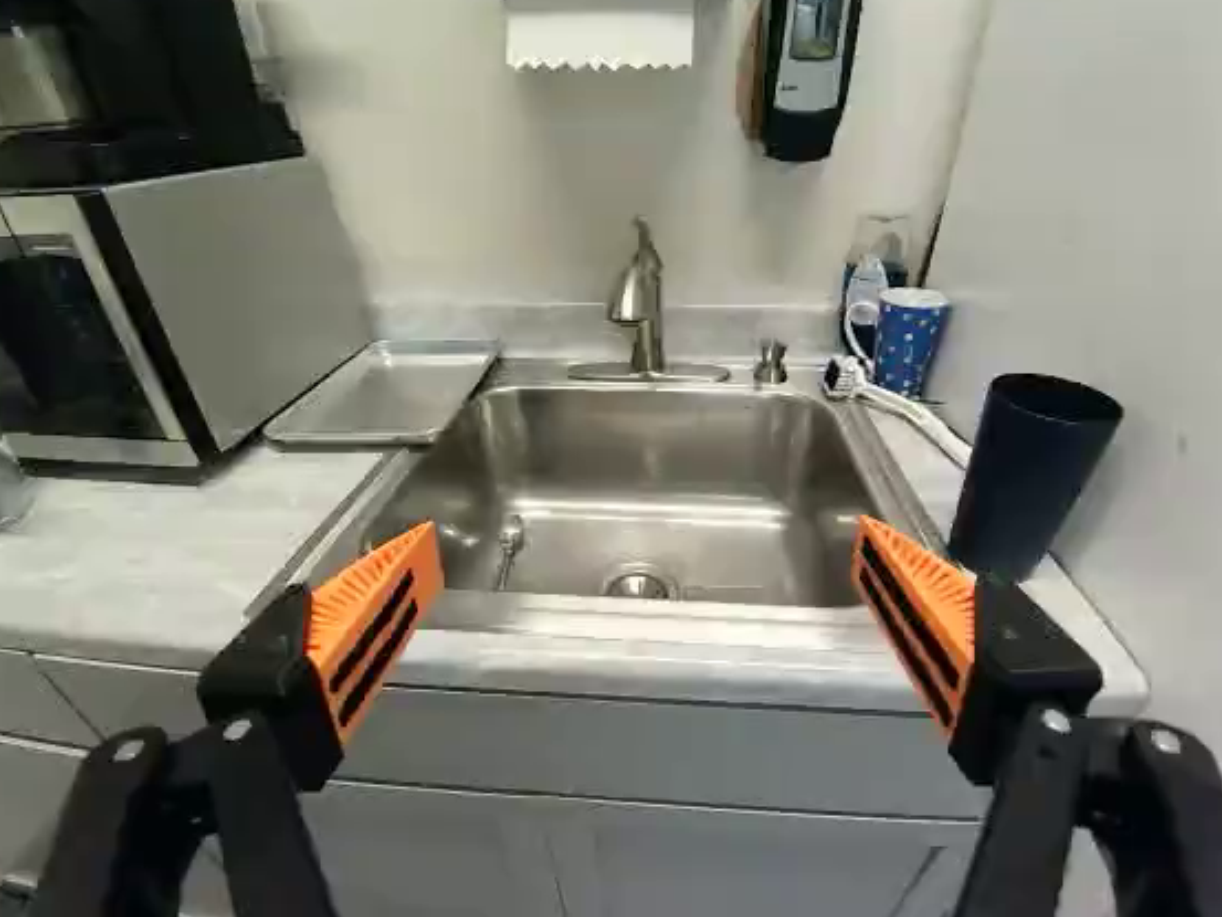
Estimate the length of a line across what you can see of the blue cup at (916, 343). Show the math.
Real size ≈ 7.7 cm
Edges: (879, 340), (938, 345)
Apparent size = √((938 - 879)² + (345 - 340)²) = 59 px
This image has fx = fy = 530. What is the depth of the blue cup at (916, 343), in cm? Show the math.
Distance = focal length × real size / apparent size = 530 × 7.7 / 59 = 69.2 cm
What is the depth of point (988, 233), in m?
0.623
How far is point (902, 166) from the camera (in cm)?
76.8
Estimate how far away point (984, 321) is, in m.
0.629
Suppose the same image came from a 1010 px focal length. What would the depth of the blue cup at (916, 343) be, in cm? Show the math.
Distance = focal length × real size / apparent size = 1010 × 7.7 / 59 = 131.8 cm
